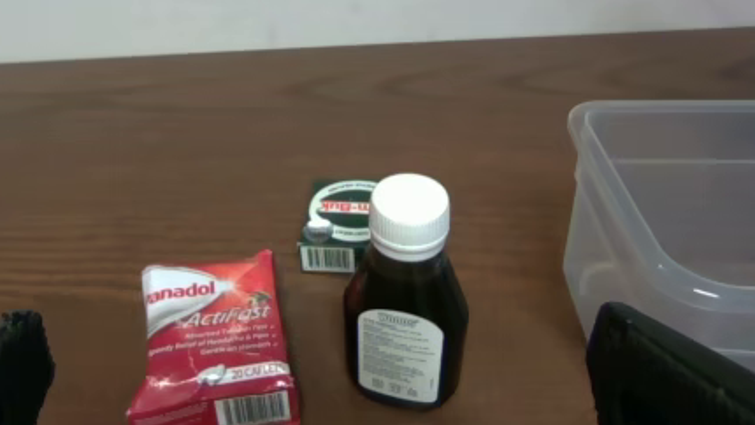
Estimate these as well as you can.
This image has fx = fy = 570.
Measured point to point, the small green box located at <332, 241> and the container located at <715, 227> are 217 millimeters apart.
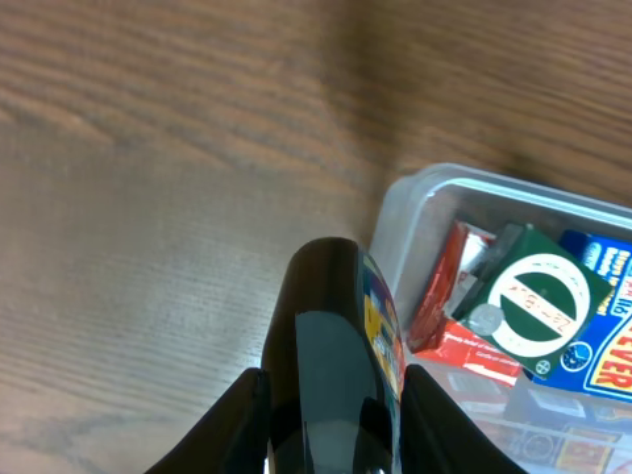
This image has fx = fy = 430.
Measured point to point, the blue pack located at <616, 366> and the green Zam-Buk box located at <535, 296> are 109 millimeters apart.
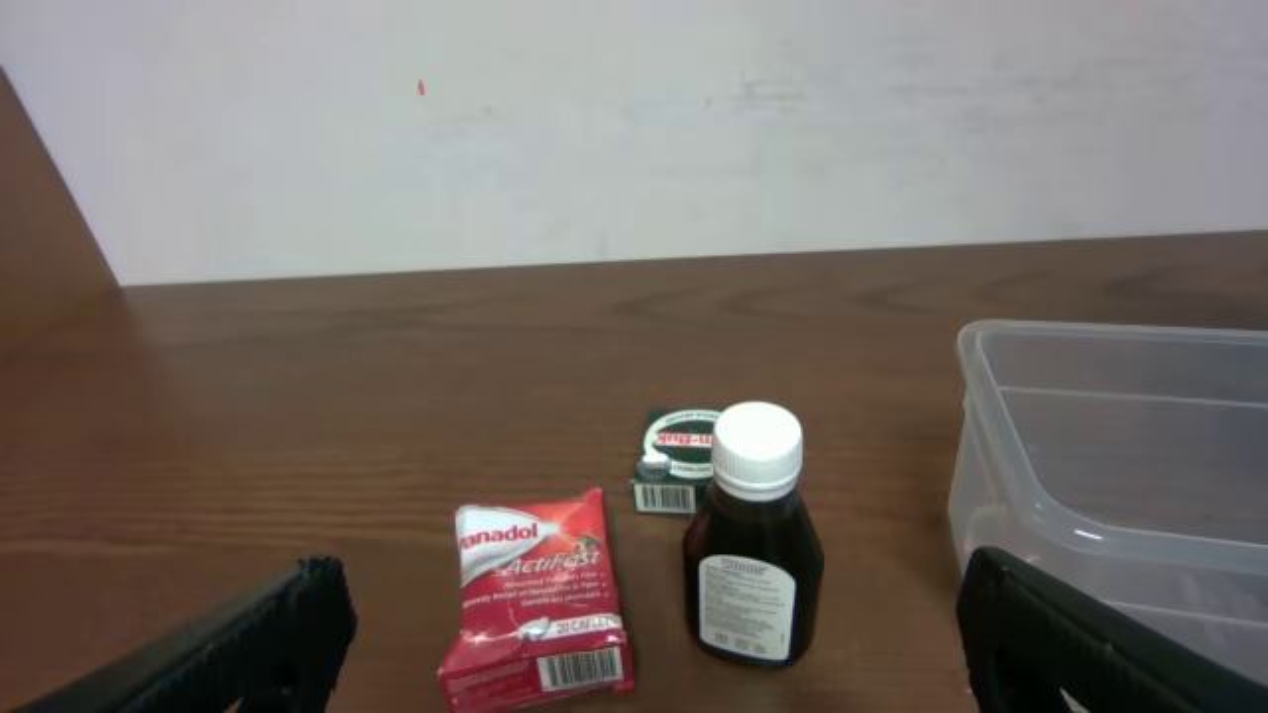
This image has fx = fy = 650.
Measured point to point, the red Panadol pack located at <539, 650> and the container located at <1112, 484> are 294 millimeters apart.
